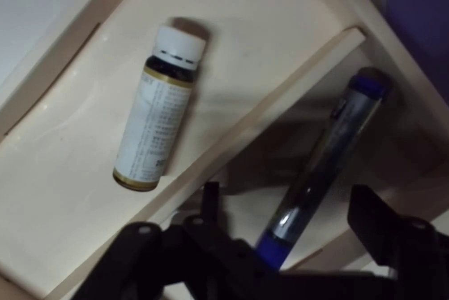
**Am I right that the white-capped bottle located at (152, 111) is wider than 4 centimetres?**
No

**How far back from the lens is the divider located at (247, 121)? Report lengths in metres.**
Close to 0.165 metres.

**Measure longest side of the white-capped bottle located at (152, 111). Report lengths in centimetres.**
Approximately 7.8 centimetres.

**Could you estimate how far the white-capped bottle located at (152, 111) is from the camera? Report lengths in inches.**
The depth is 5.9 inches.

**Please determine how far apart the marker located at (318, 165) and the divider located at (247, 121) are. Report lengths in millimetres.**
Just about 42 millimetres.

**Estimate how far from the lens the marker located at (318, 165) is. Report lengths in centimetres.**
I'd estimate 16.5 centimetres.

